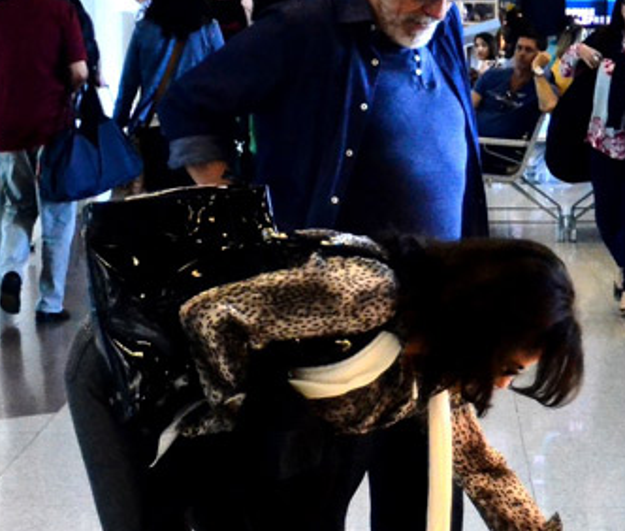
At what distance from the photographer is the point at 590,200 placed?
13.9 meters

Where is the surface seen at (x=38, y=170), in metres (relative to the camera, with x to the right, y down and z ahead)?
(-1.23, -0.42, 8.91)

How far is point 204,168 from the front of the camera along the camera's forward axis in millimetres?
3611

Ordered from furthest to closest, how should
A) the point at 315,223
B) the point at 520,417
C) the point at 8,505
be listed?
1. the point at 520,417
2. the point at 8,505
3. the point at 315,223

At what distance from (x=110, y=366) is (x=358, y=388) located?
342mm

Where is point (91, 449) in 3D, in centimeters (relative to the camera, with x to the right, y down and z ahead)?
(-31, 26, 279)

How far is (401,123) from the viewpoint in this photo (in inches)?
141

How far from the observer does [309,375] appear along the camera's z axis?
268 cm

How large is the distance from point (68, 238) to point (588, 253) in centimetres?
360

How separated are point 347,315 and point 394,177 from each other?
975 millimetres

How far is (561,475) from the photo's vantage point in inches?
229

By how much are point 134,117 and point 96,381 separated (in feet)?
21.0

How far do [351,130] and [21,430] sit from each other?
10.8 feet

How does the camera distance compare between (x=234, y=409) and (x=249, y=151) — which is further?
(x=249, y=151)

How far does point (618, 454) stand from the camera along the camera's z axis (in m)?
6.07

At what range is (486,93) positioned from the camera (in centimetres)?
1291

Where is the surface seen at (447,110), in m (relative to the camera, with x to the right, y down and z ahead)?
(0.25, -0.29, 3.66)

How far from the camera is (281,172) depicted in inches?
143

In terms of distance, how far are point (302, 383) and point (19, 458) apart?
11.8ft

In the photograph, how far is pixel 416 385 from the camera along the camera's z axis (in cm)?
274

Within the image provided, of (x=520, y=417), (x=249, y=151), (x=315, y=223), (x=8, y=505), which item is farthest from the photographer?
(x=249, y=151)

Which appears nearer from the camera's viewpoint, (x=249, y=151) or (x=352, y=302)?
(x=352, y=302)

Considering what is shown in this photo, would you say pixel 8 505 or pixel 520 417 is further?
pixel 520 417
